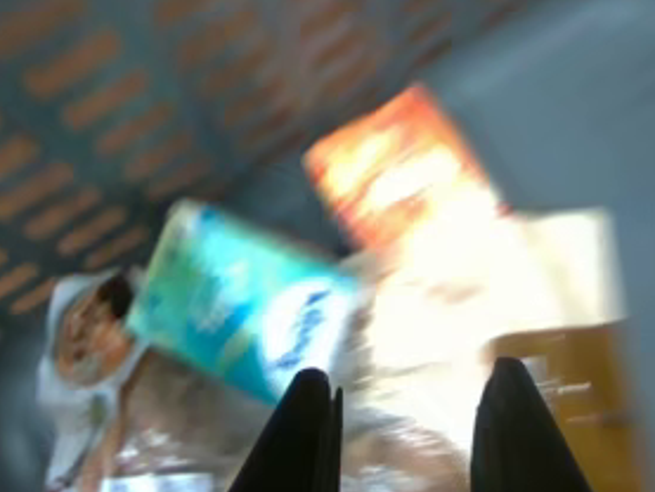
Prompt: how wide the teal packet is? Reply in plain English.
Response: I'd say 2.0 inches.

Prompt: longest dimension the teal packet
Reply in plain English.
Response: around 3.0 inches

